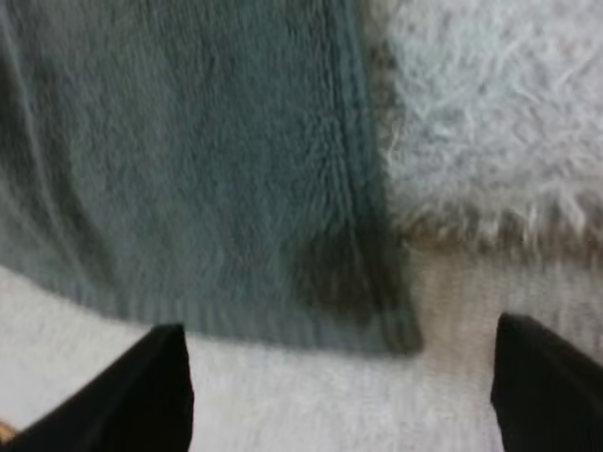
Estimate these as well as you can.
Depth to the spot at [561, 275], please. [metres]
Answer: 0.114 m
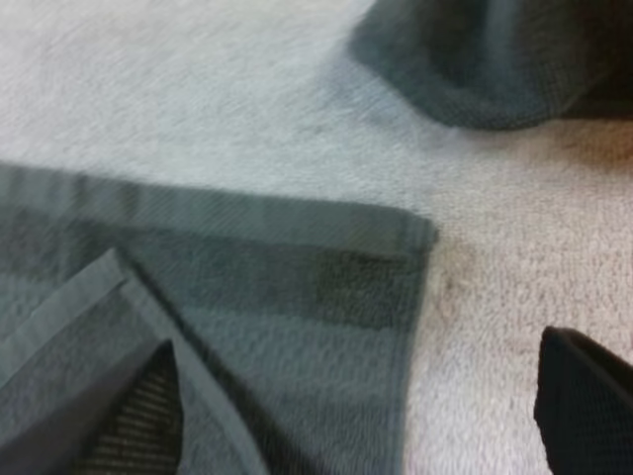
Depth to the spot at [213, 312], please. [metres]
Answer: 0.245 m
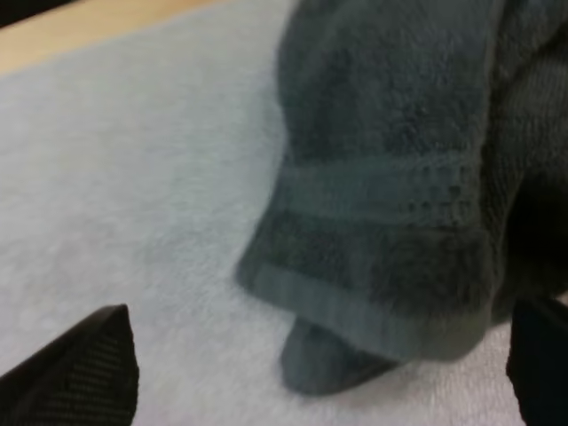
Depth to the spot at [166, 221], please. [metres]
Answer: 0.314 m
